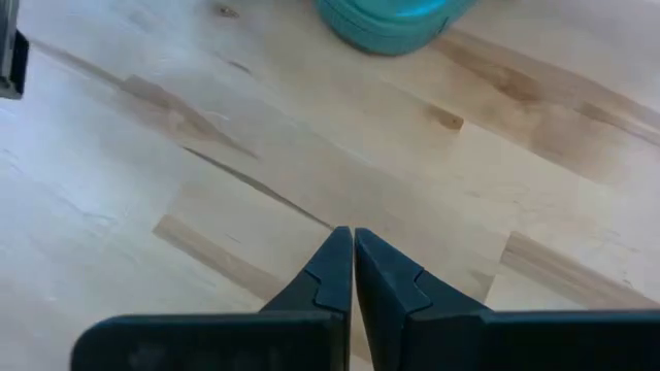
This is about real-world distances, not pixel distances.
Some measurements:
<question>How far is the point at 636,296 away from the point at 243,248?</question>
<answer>The point at 636,296 and the point at 243,248 are 18.1 cm apart.</answer>
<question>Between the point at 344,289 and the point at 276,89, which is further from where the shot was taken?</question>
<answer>Comparing the point at 344,289 and the point at 276,89, the more distant object is the point at 276,89.</answer>
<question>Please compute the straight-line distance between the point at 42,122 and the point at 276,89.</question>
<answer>The distance of the point at 42,122 from the point at 276,89 is about 12.2 cm.</answer>
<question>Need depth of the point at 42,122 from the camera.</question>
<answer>In camera coordinates, the point at 42,122 has a depth of 17.2 cm.</answer>
